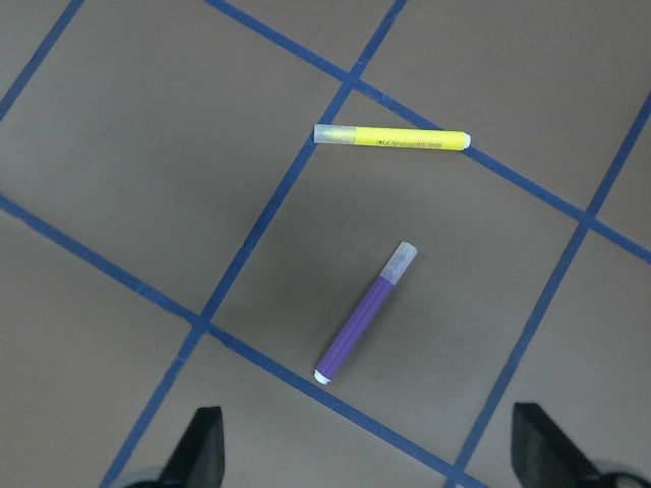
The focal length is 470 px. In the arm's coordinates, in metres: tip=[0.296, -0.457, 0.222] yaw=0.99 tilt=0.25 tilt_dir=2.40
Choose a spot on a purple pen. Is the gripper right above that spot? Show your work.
Purple pen: at (344, 343)
Going straight down, the gripper lands at: (335, 354)
Error right in the picture ≈ 0.007 m
Error up in the picture ≈ 0.009 m
Picture right, in the arm's axes = (cos(yaw), sin(yaw)) = (cos(0.99), sin(0.99)) = (0.549, 0.836)
Picture up, in the arm's axes = (-sin(yaw), cos(yaw)) = (-0.836, 0.549)
Move = error right * picture right + error up * picture up = 0.007 * (0.549, 0.836) + 0.009 * (-0.836, 0.549) = (-0.004, 0.011) m
New position = tip + move = (0.296, -0.457) + (-0.004, 0.011) = (0.292, -0.446) m
Length of the move = sqrt((-0.004)^2 + 0.011^2) = 0.012 m
Lined up (within 0.02 m)? 0.012 < 0.02, so yes
